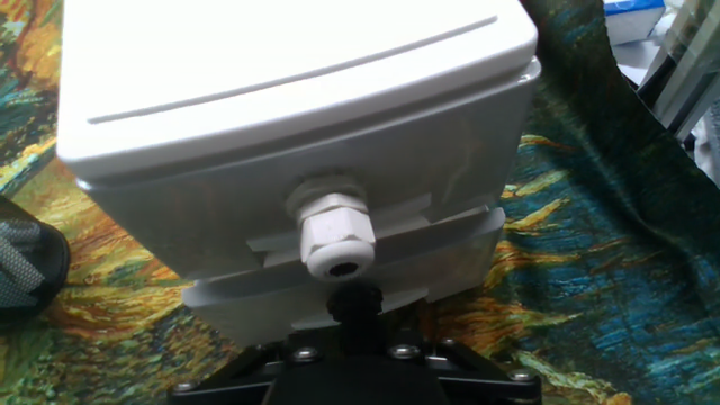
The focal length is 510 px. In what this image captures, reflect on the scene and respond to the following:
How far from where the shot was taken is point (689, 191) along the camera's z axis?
32.2cm

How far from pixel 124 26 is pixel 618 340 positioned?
0.318m

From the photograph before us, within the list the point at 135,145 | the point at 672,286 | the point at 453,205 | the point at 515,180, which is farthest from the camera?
the point at 515,180

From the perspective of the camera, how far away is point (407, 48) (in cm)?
18.2

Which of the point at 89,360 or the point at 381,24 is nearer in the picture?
the point at 381,24

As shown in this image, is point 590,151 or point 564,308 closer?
point 564,308

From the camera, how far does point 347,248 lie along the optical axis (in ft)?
0.589

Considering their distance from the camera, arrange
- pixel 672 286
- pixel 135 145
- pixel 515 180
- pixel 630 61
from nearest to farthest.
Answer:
pixel 135 145
pixel 672 286
pixel 515 180
pixel 630 61

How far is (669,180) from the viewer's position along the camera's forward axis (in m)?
0.331

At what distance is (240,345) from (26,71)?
0.354 m

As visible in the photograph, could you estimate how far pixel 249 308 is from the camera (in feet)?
0.887

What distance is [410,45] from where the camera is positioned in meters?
0.183

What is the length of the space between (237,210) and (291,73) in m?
0.059

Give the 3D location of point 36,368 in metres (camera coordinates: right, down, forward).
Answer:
(-0.220, 0.114, 0.342)

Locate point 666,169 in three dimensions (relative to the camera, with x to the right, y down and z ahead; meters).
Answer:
(0.194, -0.018, 0.329)

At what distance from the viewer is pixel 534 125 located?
40.2 centimetres

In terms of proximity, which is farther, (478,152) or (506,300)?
(506,300)

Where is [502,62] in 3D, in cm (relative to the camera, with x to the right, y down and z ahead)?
(4.9, -4.8, 18.2)

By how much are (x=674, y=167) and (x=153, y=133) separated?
30.7cm

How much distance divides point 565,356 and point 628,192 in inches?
4.99

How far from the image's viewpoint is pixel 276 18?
0.631 feet

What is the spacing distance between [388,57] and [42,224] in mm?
321

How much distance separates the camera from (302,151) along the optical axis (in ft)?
0.590
